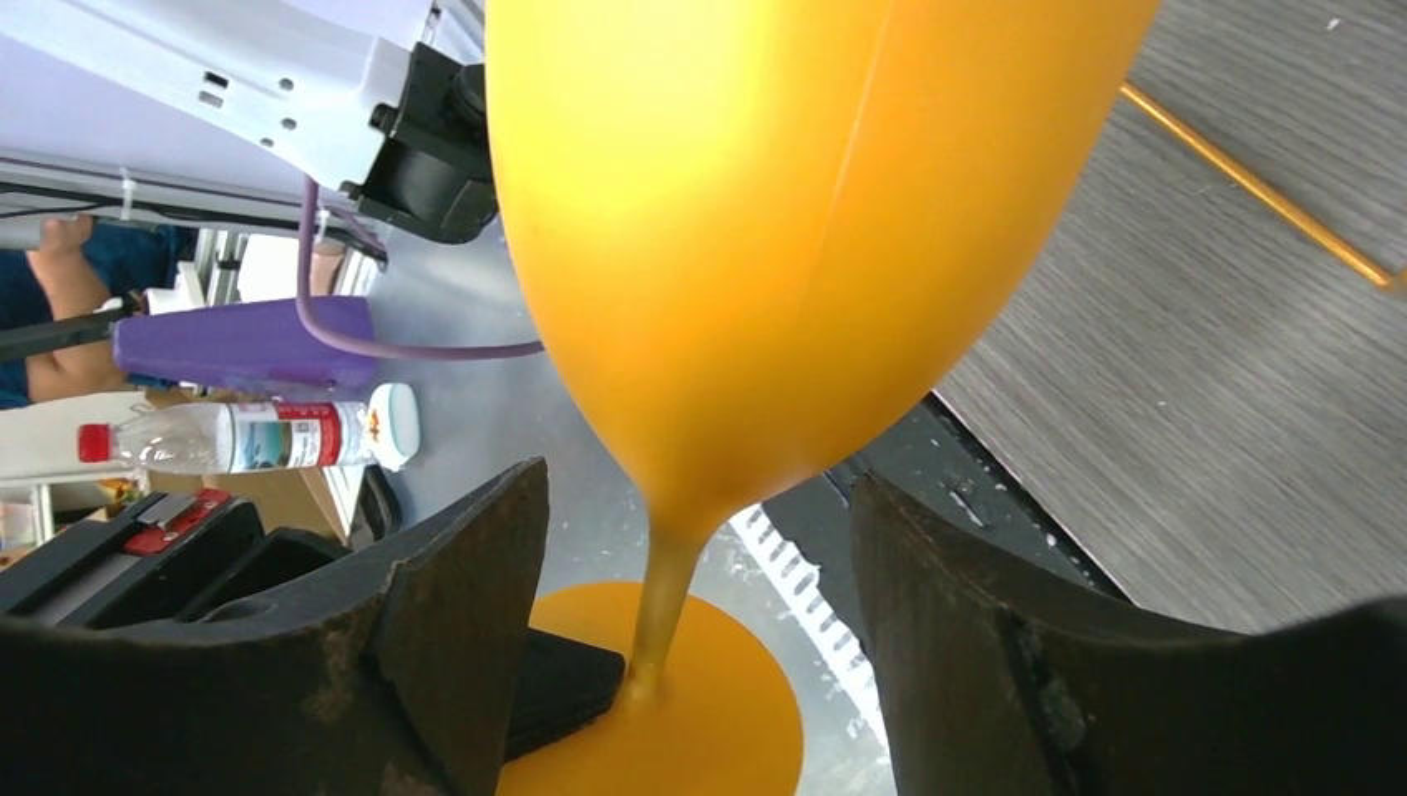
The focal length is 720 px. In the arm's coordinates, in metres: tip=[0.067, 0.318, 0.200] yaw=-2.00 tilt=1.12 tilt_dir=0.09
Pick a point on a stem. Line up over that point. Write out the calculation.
Stem: pixel (664, 594)
Where the gripper would land: (1042, 451)
Offset right in the picture ≈ 0.004 m
Offset up in the picture ≈ -0.021 m
Picture right, in the arm's axes = (cos(yaw), sin(yaw)) = (cos(-2.00), sin(-2.00)) = (-0.416, -0.909)
Picture up, in the arm's axes = (-sin(yaw), cos(yaw)) = (0.909, -0.416)
Move = offset right × picture right + offset up × picture up = 0.004 × (-0.416, -0.909) + (-0.021) × (0.909, -0.416) = (-0.021, 0.005) m
Target = tip + move = (0.067, 0.318) + (-0.021, 0.005) = (0.046, 0.323) m
Length of the move = √((-0.021)² + 0.005²) = 0.022 m
Lined up before the move (within 0.02 m)? 0.022 ≥ 0.02, so no
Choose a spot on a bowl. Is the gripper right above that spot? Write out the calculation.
Bowl: pixel (747, 247)
Where the gripper would land: (1042, 451)
Offset right in the picture ≈ 0.054 m (measured parallel to the ground, though from here the point appears left of the landing spot)
Offset up in the picture ≈ 0.033 m
Picture right, in the arm's axes = (cos(yaw), sin(yaw)) = (cos(-2.00), sin(-2.00)) = (-0.416, -0.909)
Picture up, in the arm's axes = (-sin(yaw), cos(yaw)) = (0.909, -0.416)
Move = offset right × picture right + offset up × picture up = 0.054 × (-0.416, -0.909) + 0.033 × (0.909, -0.416) = (0.008, -0.063) m
Target = tip + move = (0.067, 0.318) + (0.008, -0.063) = (0.075, 0.255) m
Length of the move = √(0.008² + (-0.063)²) = 0.064 m
Lined up (within 0.02 m)? 0.064 ≥ 0.02, so no
